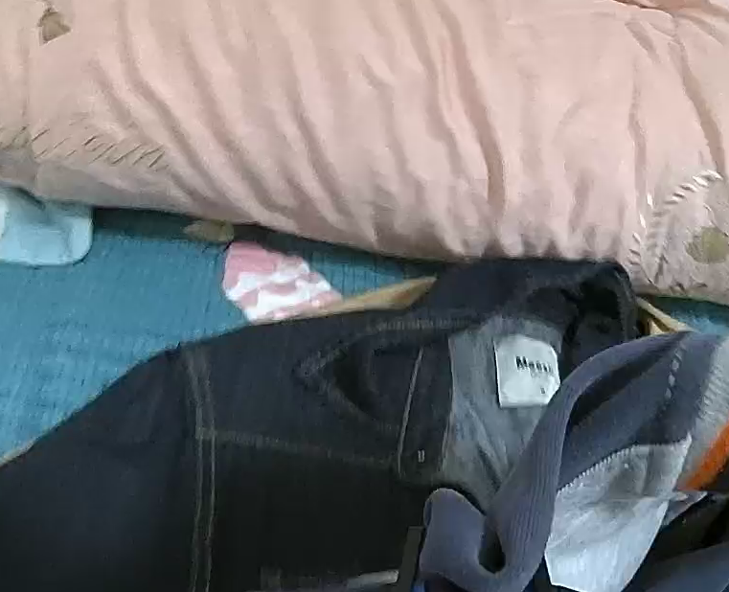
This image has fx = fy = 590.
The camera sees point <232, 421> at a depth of 30cm.
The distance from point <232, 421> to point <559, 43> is 29cm.
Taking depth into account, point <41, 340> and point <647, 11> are 47cm apart.
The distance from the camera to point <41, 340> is 34cm.
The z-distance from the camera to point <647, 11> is 37cm.
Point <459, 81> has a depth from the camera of 32cm.
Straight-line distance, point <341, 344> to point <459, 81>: 17cm.
